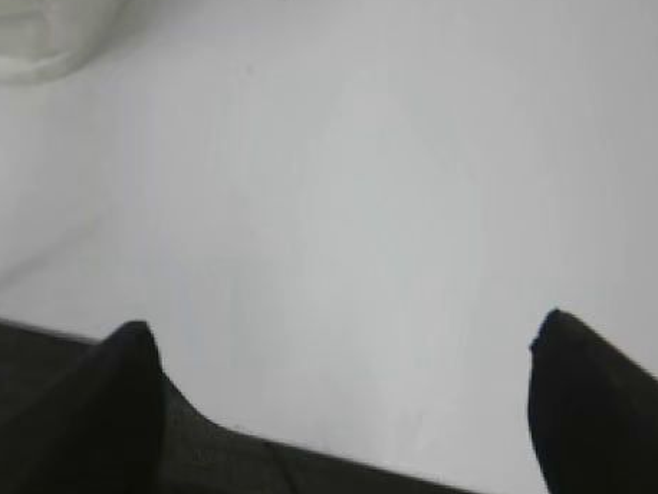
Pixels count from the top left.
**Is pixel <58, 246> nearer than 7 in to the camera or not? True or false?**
false

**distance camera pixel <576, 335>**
roughly 4.2 in

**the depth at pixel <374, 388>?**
roughly 13.1 in

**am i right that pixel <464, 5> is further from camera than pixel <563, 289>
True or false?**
true

